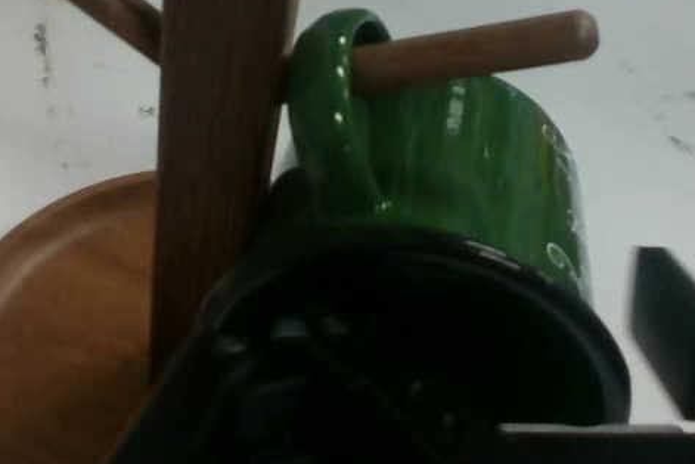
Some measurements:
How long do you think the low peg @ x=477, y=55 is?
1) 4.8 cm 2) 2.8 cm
1
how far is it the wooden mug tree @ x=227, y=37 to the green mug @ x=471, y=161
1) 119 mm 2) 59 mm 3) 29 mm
2
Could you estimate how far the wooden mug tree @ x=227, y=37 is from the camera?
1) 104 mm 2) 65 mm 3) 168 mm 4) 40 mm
3
